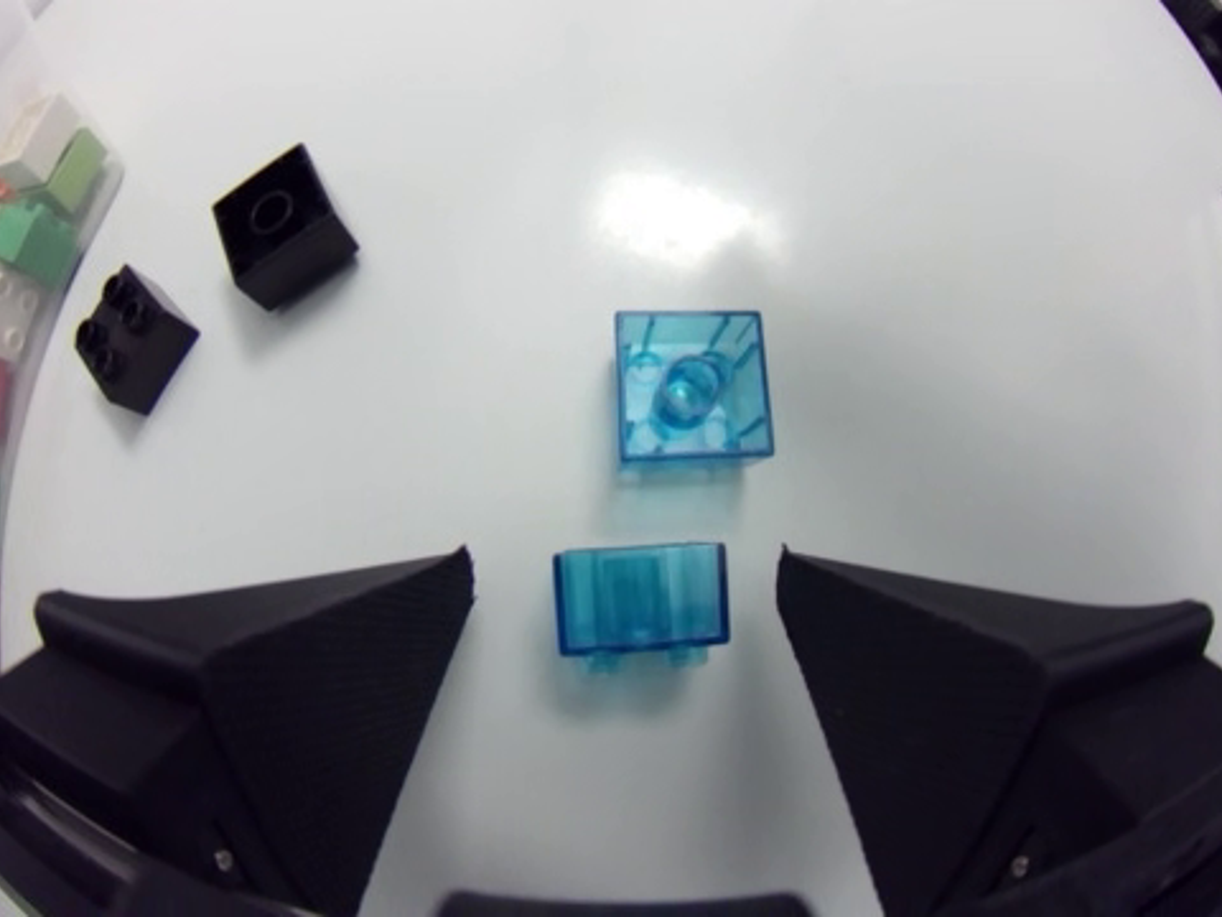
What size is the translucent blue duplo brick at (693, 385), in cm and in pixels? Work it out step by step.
Physical span ≈ 3.1 cm
Edge pixels: (617, 389), (767, 383)
Span in pixels = √((767 − 617)² + (389 − 383)²) = 150 px
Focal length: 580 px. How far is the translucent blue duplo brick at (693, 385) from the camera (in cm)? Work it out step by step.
Depth = focal length × physical span / span in pixels = 580 × 3.1 / 150 = 12.0 cm
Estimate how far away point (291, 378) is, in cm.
13.6
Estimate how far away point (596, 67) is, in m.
0.16
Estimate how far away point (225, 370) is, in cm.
13.5
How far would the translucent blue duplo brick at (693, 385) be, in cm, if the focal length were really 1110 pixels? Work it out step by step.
Depth = focal length × physical span / span in pixels = 1110 × 3.1 / 150 = 22.9 cm
